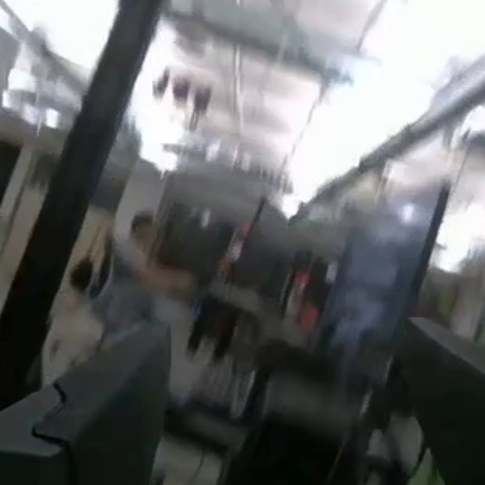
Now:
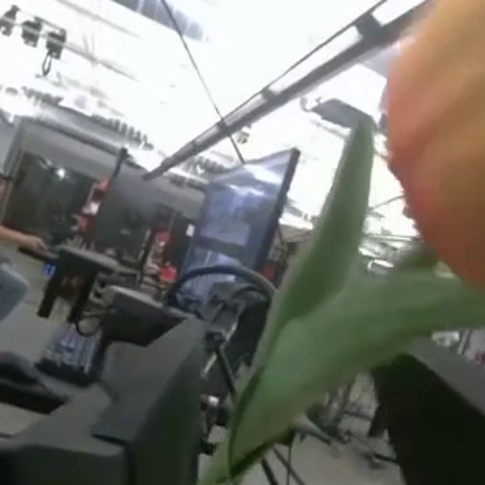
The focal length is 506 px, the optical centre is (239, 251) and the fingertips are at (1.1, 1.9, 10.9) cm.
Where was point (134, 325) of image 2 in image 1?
[291, 364]
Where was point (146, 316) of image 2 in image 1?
[297, 356]
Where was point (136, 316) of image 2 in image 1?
[293, 355]
